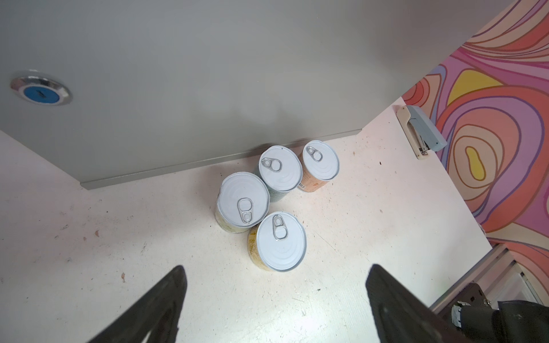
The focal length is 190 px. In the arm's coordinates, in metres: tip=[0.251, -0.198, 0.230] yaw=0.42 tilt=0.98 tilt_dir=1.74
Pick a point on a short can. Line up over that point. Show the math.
Short can: pixel (243, 198)
Spot straight below the gripper: (221, 275)
Error right in the picture: about 0.012 m
Error up in the picture: about 0.090 m
Picture right, in the arm's axes = (cos(yaw), sin(yaw)) = (cos(0.42), sin(0.42)) = (0.913, 0.408)
Picture up, in the arm's axes = (-sin(yaw), cos(yaw)) = (-0.408, 0.913)
Move = error right * picture right + error up * picture up = 0.012 * (0.913, 0.408) + 0.090 * (-0.408, 0.913) = (-0.026, 0.087) m
Goal = tip + move = (0.251, -0.198) + (-0.026, 0.087) = (0.225, -0.111) m
Length of the move = sqrt((-0.026)^2 + 0.087^2) = 0.091 m
Lined up already (within 0.02 m)? 0.091 >= 0.02, so no
